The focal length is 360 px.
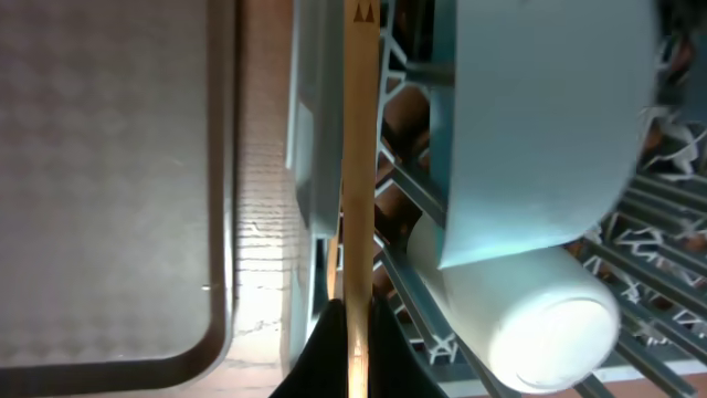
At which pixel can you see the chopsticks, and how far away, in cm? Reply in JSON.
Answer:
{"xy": [356, 166], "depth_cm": 8.5}

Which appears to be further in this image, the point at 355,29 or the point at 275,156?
the point at 275,156

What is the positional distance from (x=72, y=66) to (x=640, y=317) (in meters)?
0.302

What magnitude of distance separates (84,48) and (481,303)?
214mm

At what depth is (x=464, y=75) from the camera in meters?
0.077

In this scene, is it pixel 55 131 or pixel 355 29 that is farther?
pixel 55 131

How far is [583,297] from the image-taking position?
0.135m

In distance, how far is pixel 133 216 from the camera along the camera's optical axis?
199 mm

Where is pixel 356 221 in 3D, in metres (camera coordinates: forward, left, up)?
(0.088, -0.001, -0.006)

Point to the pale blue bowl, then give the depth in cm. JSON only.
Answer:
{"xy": [540, 122], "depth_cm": 8.1}

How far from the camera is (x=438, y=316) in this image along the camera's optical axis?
159 mm

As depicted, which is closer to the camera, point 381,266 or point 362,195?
point 362,195

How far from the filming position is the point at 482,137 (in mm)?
80

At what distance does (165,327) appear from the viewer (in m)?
0.227

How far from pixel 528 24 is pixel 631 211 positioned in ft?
0.482

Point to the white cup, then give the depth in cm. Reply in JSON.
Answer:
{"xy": [540, 325], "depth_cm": 13.5}

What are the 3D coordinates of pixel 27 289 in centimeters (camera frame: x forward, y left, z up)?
(20.3, 18.5, -5.2)

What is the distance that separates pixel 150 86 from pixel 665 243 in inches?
13.81

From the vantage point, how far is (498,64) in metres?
0.077

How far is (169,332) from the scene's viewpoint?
228 millimetres
